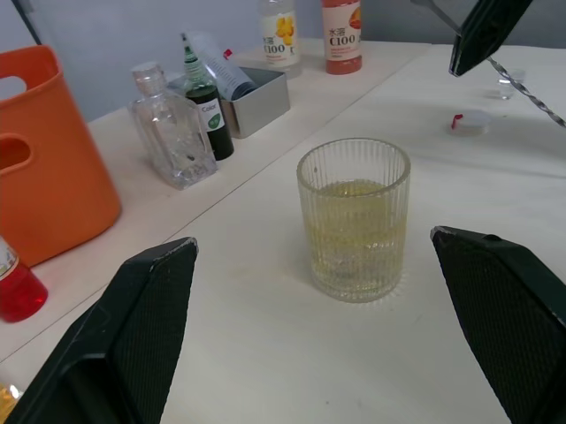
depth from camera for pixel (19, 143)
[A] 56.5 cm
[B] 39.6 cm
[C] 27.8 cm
[C]
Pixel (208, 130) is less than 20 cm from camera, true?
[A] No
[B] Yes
[A]
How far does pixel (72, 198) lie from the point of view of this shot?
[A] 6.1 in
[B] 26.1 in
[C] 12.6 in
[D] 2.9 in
[C]
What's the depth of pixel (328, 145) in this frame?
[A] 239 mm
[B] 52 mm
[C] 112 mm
[A]
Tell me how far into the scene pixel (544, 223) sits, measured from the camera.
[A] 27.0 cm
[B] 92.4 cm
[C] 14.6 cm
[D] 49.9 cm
[A]
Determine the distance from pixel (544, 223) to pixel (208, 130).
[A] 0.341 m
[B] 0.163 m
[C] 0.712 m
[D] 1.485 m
[A]
